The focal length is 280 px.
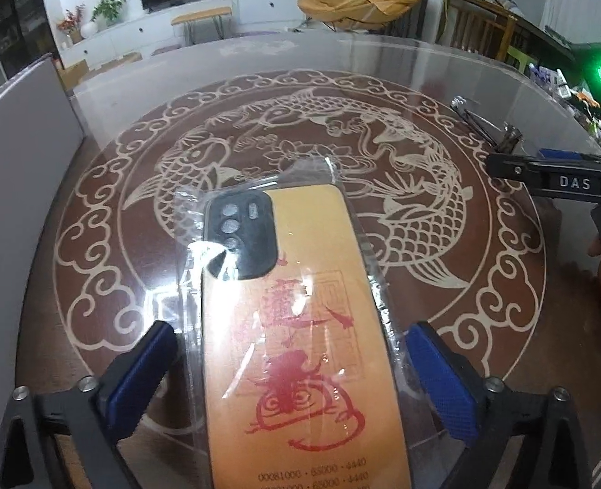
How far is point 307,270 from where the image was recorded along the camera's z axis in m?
0.113

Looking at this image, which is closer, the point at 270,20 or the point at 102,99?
the point at 102,99

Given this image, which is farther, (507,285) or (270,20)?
(270,20)

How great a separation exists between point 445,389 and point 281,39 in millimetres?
464

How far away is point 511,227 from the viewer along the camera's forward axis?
0.464 feet

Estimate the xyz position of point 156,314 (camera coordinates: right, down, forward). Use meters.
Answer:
(-0.069, 0.034, 0.118)

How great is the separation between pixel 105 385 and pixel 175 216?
11.0 cm

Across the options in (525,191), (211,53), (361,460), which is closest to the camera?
(361,460)

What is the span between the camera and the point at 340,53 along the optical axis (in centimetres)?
30.7

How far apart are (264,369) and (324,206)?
0.078 meters

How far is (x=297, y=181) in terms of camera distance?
0.497 feet

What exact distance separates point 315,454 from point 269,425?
1.9 centimetres

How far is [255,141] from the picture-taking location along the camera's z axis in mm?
191

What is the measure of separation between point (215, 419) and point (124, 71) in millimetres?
492

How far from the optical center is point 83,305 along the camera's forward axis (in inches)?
4.64

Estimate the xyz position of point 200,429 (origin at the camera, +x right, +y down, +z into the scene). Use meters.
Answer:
(-0.038, 0.072, 0.086)

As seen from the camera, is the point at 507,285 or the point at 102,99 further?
the point at 102,99

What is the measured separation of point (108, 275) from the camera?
130 mm

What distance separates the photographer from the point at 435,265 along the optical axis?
126 millimetres

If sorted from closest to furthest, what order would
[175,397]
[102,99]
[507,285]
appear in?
[175,397] < [507,285] < [102,99]

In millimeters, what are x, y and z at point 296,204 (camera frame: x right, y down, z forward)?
(-2, -19, 132)

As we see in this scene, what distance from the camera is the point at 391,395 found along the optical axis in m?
0.086

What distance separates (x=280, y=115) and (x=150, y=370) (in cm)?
19.6
